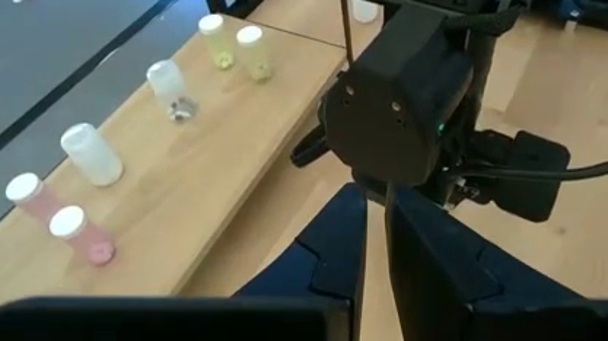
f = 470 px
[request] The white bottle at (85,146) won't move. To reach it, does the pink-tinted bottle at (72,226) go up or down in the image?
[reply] up
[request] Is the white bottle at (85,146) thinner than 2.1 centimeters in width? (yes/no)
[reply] no
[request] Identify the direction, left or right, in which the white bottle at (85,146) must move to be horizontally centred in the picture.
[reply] right
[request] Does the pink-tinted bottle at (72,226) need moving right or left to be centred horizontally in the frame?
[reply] right
